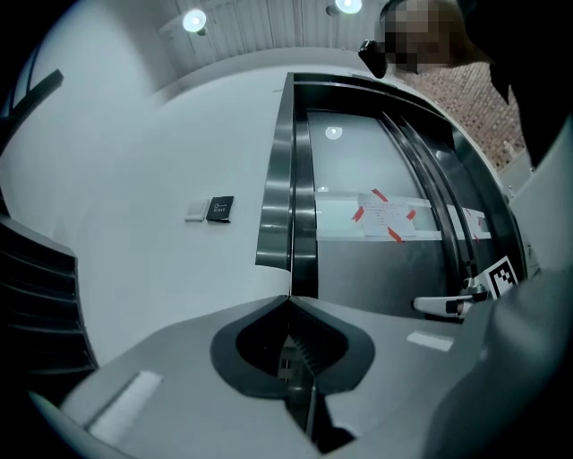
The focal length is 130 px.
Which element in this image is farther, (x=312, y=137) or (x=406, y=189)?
(x=312, y=137)

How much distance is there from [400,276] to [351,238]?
0.920 ft

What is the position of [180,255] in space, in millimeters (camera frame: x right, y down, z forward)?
(-351, 88, 376)

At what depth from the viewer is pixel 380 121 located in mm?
884

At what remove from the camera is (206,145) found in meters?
0.57

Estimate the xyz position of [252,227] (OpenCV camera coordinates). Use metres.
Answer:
(-0.102, -0.004, 0.392)

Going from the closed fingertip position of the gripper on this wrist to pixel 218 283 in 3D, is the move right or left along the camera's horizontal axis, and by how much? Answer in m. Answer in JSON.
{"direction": "left", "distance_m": 0.196}

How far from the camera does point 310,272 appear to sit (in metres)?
0.49

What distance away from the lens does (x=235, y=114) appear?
2.240 ft

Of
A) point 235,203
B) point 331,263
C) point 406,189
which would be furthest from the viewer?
point 406,189

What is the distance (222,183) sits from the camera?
46.0 centimetres

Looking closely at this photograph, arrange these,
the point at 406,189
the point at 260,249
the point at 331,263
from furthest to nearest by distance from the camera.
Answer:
the point at 406,189
the point at 331,263
the point at 260,249

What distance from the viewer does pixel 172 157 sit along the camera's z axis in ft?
1.90

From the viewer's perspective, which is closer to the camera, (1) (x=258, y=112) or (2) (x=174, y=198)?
(2) (x=174, y=198)

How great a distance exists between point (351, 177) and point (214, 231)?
0.69 meters

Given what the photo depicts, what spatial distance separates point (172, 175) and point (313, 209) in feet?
2.31

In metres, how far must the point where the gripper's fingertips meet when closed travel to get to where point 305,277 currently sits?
0.41

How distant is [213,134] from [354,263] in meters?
0.96

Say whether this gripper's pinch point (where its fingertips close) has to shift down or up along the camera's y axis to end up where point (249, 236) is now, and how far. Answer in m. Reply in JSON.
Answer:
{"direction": "up", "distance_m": 0.031}

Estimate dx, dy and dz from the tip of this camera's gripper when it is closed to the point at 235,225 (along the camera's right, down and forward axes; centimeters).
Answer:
(-16.5, -6.3, 28.8)

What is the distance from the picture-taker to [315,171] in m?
0.68

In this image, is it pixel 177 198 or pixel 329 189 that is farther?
pixel 329 189

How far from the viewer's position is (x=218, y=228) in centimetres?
40.0

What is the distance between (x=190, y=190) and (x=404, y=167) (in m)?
1.20

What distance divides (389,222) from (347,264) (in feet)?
0.97

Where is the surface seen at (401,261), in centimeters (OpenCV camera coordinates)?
(50.5, 14.4, 47.9)

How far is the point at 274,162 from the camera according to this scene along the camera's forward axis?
0.42 meters
